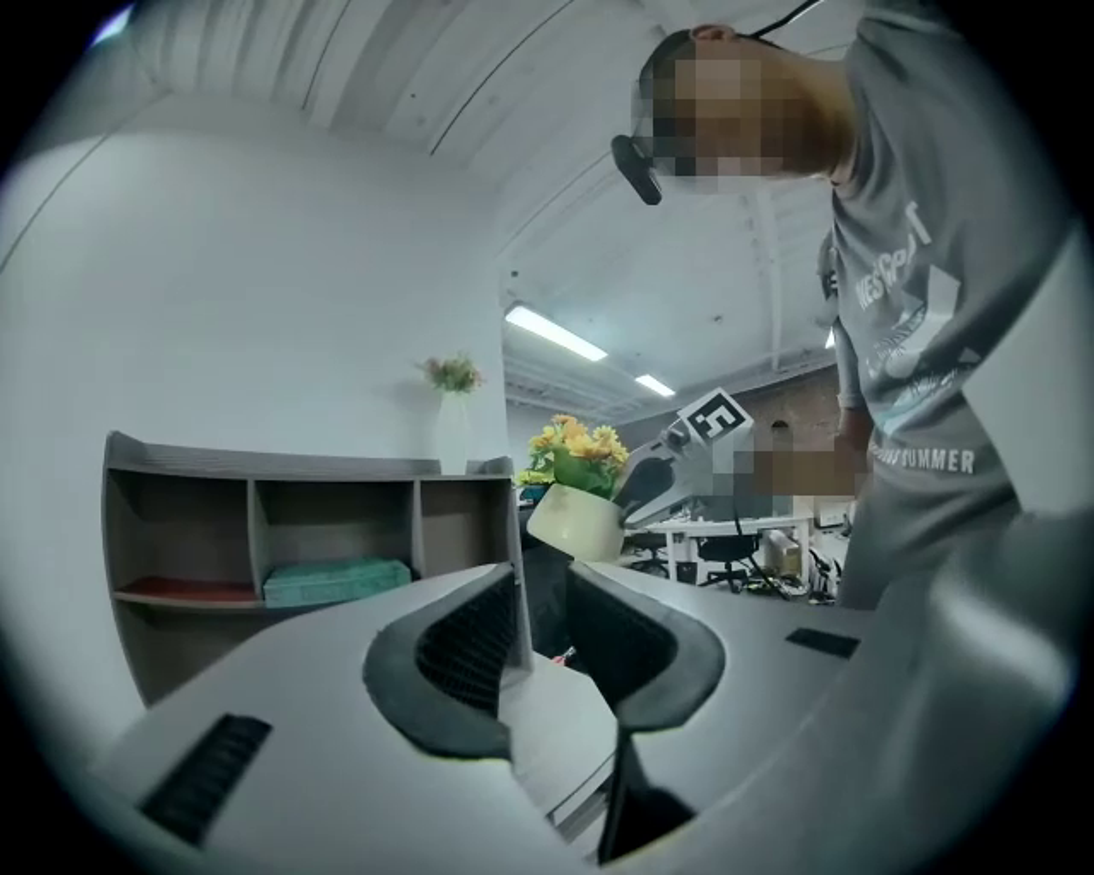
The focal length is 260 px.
> how long is the white vase at (578, 523)
roughly 111 mm
> What would you say the width of the white vase at (578, 523) is?
roughly 75 mm
> Give the depth of the white vase at (578, 523) relative to the camera.
roughly 283 mm
